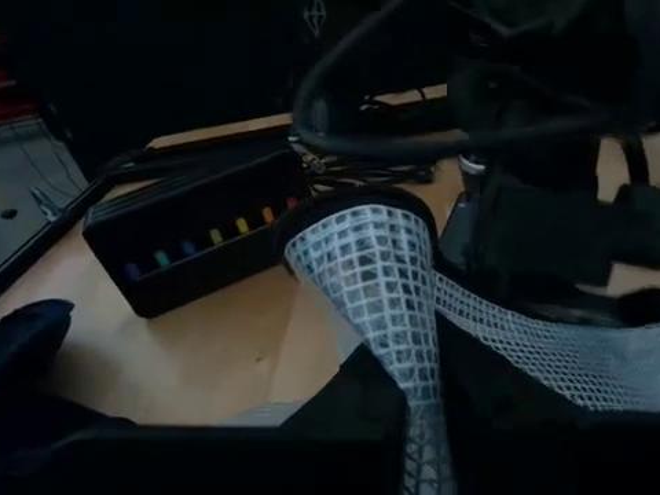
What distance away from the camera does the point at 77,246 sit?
56.0 centimetres

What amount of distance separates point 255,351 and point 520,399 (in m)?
0.296

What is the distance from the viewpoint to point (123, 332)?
40.2cm

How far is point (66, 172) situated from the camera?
2806mm

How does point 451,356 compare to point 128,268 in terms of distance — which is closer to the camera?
point 451,356

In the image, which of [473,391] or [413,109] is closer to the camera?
[473,391]

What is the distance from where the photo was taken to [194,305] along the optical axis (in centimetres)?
40.4

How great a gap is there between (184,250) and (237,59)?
35.53 inches

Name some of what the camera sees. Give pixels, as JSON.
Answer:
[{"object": "mesh", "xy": [380, 294]}]

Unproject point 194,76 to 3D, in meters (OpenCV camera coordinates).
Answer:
(-0.357, -0.455, 1.210)

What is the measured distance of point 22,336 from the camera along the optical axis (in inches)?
10.38

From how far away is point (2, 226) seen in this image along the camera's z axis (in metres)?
2.882

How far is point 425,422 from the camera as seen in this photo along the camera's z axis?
74mm

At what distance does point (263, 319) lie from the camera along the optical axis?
366 millimetres

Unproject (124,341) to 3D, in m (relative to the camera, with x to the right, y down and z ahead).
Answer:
(-0.175, 0.080, 0.391)

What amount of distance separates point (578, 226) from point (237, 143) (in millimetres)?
579

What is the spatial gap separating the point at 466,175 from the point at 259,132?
38.2cm

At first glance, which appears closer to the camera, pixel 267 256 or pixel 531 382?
pixel 531 382
